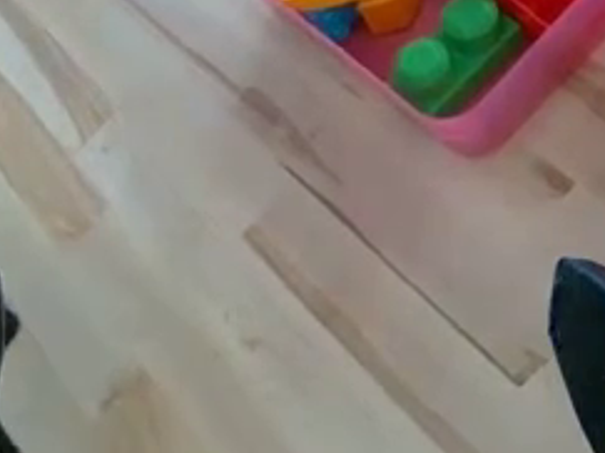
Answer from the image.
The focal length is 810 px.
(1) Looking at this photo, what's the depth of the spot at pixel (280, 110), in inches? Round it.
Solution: Around 18 in.
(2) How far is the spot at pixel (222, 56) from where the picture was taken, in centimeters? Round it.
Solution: Around 49 cm.
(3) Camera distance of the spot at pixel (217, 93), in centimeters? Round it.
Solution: Around 48 cm.
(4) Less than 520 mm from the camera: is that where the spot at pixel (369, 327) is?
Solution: Yep.
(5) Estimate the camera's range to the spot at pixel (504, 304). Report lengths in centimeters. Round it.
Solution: Around 38 cm.
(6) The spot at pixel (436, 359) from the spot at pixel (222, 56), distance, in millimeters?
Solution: Around 221 mm.
